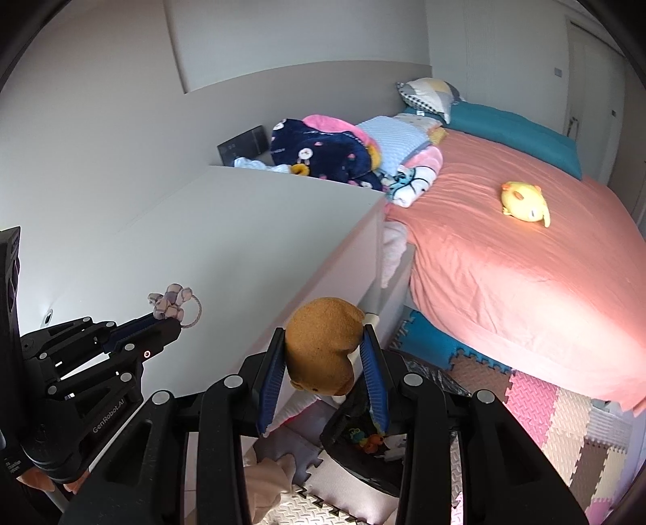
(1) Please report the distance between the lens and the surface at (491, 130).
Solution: I'd say 117.6 cm.
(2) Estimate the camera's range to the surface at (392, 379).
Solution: The camera is 7.9 cm from the surface at (392, 379).
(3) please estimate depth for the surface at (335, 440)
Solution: Somewhere near 53.8 cm.
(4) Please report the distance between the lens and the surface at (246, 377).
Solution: Estimated at 8.0 cm.
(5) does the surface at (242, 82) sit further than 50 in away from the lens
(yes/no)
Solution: no
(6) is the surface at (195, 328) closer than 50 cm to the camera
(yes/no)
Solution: yes
